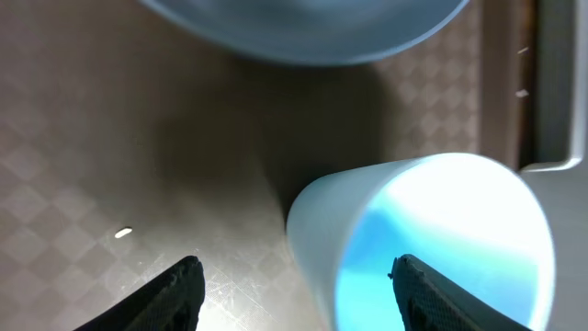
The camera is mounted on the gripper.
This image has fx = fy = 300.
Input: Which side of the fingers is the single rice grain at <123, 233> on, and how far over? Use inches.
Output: left 3.1 in
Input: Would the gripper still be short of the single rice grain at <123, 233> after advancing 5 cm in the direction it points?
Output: no
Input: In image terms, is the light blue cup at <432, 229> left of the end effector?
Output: no
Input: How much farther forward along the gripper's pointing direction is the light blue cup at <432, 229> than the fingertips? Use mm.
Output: 33 mm
